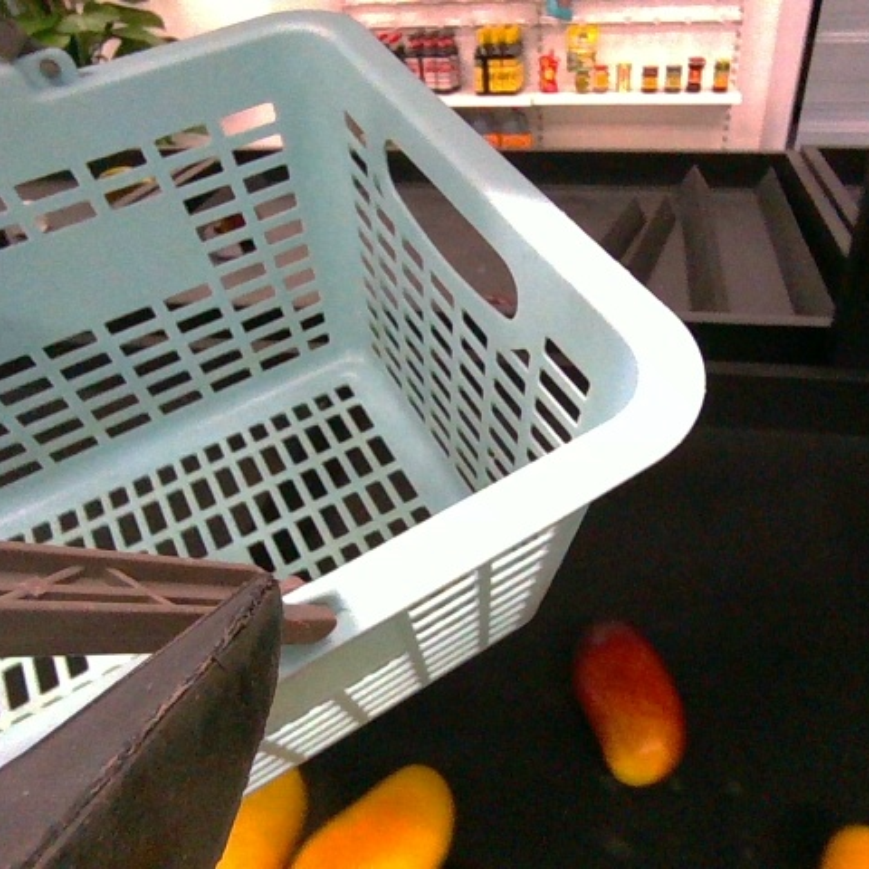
Q1. gripper to the red-yellow fruit located at (629,703): go left or go right?
1. right 2. left
A1. 1

Q2. How far is the red-yellow fruit located at (629,703) in front of your fingers, counting only the direction they point?
1. 243 millimetres 2. 411 millimetres
A2. 1

Q3. up or down, gripper frame, gripper line to the red-yellow fruit located at (629,703), how far
1. up: 309 millimetres 2. down: 309 millimetres
A3. 2

